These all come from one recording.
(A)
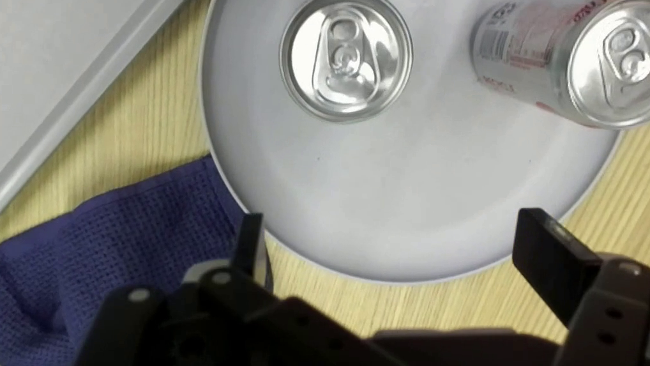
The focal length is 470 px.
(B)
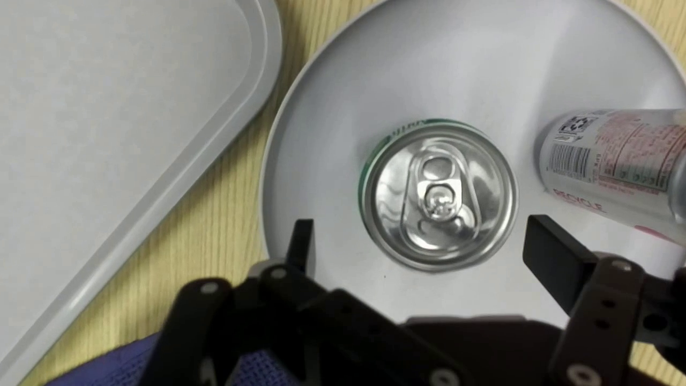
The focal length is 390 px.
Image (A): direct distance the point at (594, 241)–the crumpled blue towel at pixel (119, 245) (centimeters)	32.4
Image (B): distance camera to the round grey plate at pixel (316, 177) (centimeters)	24.0
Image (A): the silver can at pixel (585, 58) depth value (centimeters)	19.4
